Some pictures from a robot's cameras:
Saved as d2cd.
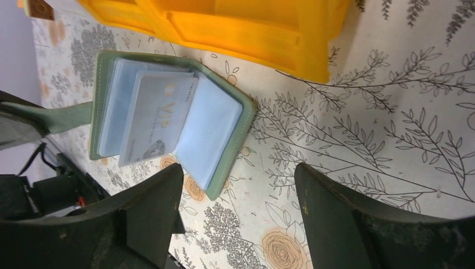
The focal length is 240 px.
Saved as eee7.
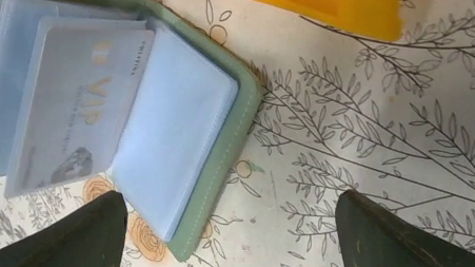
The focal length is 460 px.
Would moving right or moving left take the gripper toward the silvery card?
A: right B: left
B
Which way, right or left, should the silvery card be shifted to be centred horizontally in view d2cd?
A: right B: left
A
